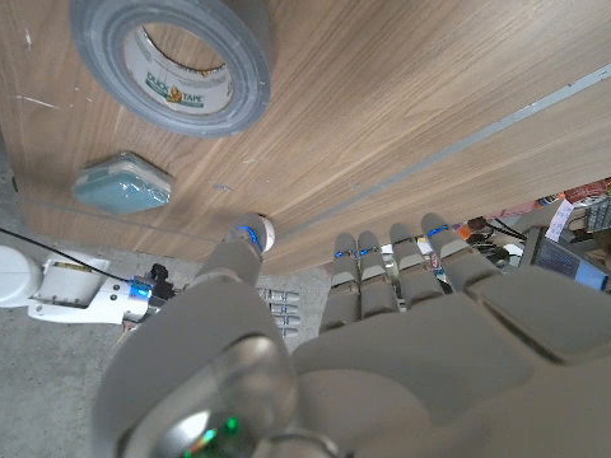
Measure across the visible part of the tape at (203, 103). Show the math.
Physical size ≈ 13.4 cm
Edges: (89, 68), (269, 68)
Apparent size = 269 - 89 = 180 px
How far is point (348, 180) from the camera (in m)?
0.454
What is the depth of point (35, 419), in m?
0.631
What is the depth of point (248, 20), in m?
0.192
